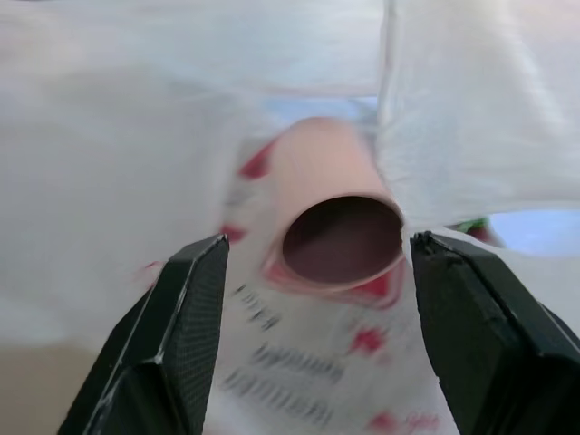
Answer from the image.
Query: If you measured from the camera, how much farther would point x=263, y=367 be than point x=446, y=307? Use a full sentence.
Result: Measured from the camera, point x=263, y=367 sits behind point x=446, y=307 by 4.9 inches.
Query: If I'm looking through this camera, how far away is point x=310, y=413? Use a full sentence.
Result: Seen from the camera, point x=310, y=413 lies at a depth of 7.3 inches.
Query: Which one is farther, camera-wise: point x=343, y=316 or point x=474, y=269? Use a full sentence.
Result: Of point x=343, y=316 and point x=474, y=269, the one with the larger depth is point x=343, y=316.
